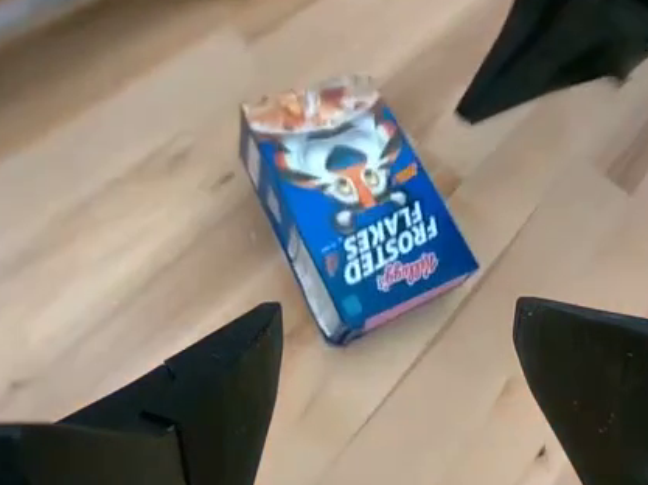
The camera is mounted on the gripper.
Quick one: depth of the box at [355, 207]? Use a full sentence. From where the picture was taken, the box at [355, 207] is about 23.4 cm away.
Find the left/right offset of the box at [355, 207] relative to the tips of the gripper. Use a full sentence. For the fingers to line up with the box at [355, 207], the hand should shift 0.9 cm to the left.
